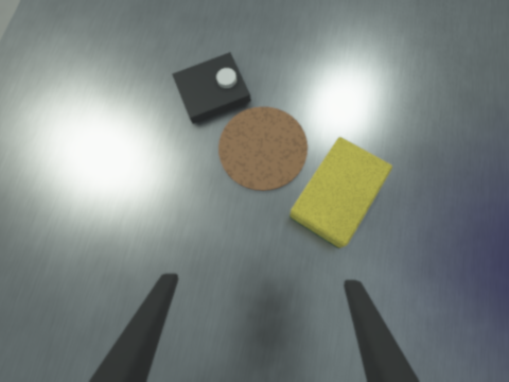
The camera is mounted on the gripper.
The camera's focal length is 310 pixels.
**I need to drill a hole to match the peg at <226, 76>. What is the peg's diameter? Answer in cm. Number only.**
2

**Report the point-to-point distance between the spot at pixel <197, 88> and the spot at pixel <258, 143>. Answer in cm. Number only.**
9

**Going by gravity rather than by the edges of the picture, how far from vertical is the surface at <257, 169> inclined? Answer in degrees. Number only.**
90

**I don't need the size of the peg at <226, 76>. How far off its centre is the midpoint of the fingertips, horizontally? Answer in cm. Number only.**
21

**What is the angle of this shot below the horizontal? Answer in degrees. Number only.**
74

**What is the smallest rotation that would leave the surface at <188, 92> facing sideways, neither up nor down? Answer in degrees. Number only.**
90

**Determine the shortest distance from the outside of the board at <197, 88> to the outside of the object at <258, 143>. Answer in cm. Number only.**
1

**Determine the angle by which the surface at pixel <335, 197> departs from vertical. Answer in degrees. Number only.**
90

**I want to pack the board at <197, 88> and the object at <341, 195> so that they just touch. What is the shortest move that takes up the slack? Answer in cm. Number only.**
10

